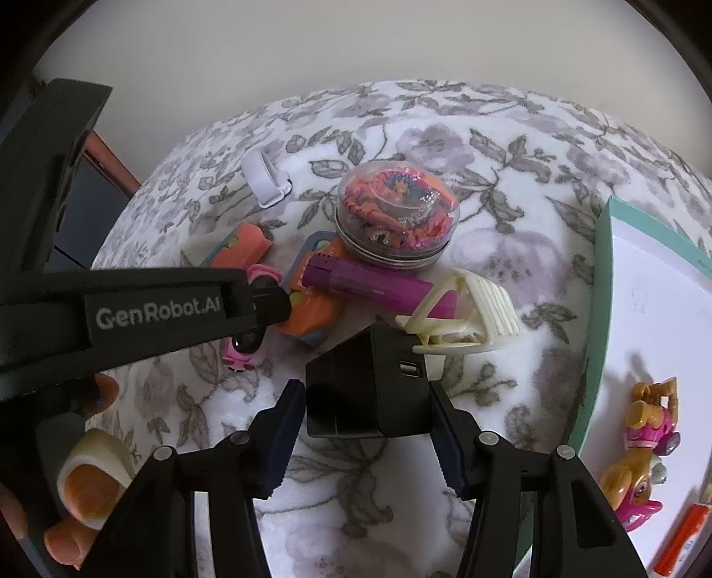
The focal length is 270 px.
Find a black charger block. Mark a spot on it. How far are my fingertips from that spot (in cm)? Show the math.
Where the fingertips would meet: at (363, 388), depth: about 12.9 cm
Black charger block: at (367, 388), depth: about 9.2 cm
Ahead = object depth - fingertip depth = 9.2 - 12.9 = -3.7 cm
Right of the fingertips: about 0.1 cm
Down from the fingertips: about -1.1 cm
Straight-line distance = sqrt(ahead^2 + right^2 + down^2) = sqrt((-3.7)^2 + 0.1^2 + (-1.1)^2) = 3.9 cm
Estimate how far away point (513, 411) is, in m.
0.112
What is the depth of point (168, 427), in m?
0.164
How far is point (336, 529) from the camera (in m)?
0.111
